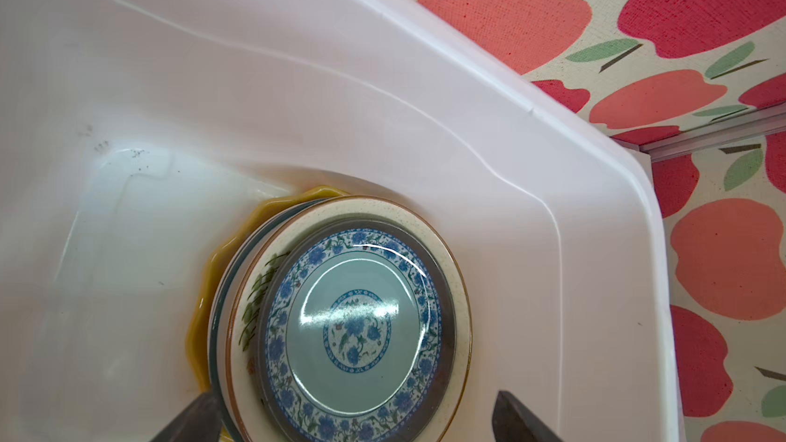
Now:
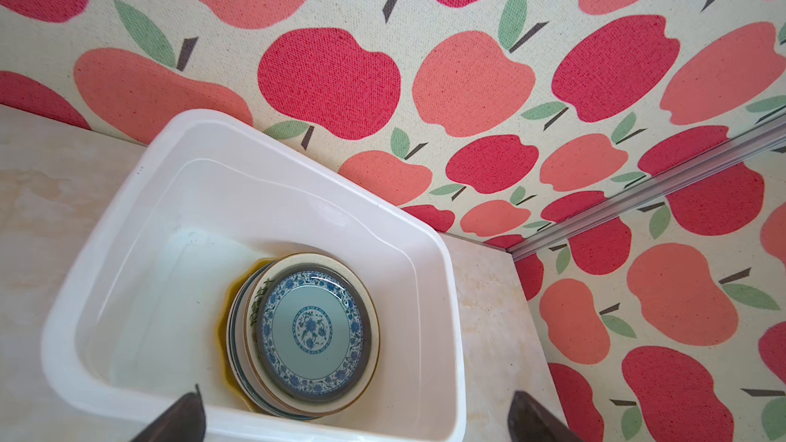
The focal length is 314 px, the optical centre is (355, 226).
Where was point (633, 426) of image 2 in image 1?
[784, 406]
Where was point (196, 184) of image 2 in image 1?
[70, 54]
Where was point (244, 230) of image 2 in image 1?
[230, 148]
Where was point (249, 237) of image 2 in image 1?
[244, 160]
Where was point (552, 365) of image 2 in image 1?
[673, 309]
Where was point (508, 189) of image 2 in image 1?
[720, 49]
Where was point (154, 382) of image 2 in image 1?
[99, 422]
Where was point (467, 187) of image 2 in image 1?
[643, 45]
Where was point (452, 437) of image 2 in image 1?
out of view
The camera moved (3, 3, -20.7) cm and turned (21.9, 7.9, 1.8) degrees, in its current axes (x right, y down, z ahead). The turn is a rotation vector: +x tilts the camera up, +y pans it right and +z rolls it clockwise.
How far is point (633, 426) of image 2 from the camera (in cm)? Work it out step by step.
Same point in image 1: (784, 406)
Lens distortion: small, but non-square pixels can throw off triangulation
Depth ≈ 64.1 cm
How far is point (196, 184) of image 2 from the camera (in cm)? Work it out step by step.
Same point in image 1: (70, 54)
Lens distortion: small, but non-square pixels can throw off triangulation
Depth ≈ 33.8 cm
